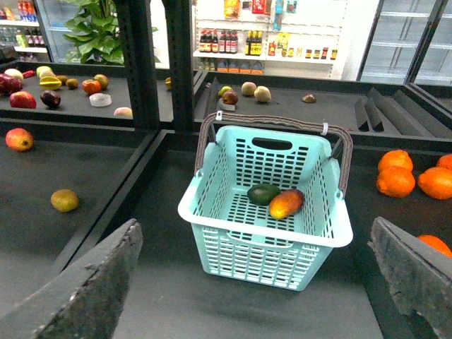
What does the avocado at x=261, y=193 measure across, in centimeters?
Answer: Close to 5.8 centimeters.
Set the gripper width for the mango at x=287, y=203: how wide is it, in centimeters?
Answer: Best guess: 6.1 centimeters.
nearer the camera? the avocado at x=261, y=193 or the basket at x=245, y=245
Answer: Should be the basket.
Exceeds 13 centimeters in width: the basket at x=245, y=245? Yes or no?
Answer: Yes
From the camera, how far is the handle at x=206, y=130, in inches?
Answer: I'd say 22.1 inches.
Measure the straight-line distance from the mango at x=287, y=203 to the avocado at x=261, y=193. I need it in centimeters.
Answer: Just about 7.5 centimeters.
